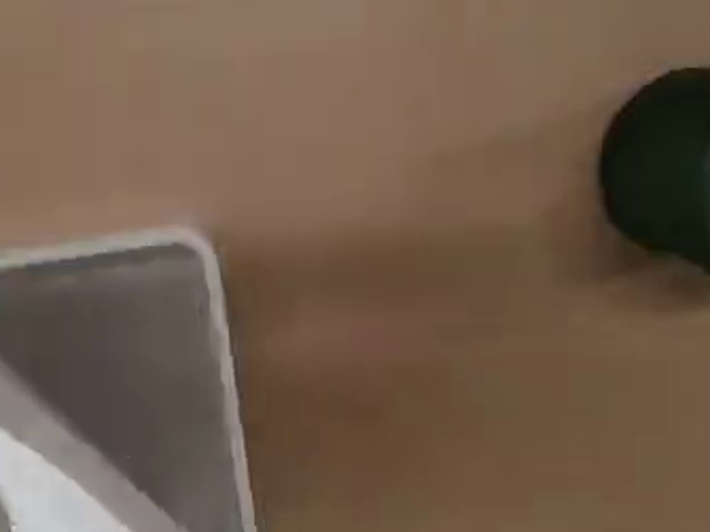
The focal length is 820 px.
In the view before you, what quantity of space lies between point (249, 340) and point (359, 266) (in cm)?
6.3

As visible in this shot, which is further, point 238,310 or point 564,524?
point 564,524

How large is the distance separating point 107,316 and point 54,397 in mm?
50

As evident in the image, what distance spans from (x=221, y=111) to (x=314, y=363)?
0.125 m

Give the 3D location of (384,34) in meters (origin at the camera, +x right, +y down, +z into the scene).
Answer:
(0.011, -0.099, 0.367)

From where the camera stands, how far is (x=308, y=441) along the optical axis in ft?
1.320

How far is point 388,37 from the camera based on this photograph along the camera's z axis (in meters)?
0.367

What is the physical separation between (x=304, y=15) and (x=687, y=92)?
156 millimetres

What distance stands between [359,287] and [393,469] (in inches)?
3.77

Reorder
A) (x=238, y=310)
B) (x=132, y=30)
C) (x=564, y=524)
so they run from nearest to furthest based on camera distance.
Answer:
1. (x=132, y=30)
2. (x=238, y=310)
3. (x=564, y=524)

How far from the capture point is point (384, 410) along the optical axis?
0.403 meters

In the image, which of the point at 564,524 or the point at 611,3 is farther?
the point at 564,524

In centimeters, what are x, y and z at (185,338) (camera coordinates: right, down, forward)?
(-8.1, 3.4, 38.2)

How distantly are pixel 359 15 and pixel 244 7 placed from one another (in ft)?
0.161

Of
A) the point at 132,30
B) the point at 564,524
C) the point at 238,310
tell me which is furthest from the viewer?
the point at 564,524

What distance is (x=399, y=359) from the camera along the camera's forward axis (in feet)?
1.307

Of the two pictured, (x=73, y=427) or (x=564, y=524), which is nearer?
(x=73, y=427)

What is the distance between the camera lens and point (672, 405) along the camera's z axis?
41.9 cm

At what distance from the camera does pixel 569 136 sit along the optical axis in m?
0.385

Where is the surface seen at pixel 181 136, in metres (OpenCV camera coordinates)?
(-0.078, -0.058, 0.365)

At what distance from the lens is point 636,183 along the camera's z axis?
0.352 meters

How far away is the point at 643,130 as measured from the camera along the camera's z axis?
35.2 cm

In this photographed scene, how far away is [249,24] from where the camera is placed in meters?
0.359
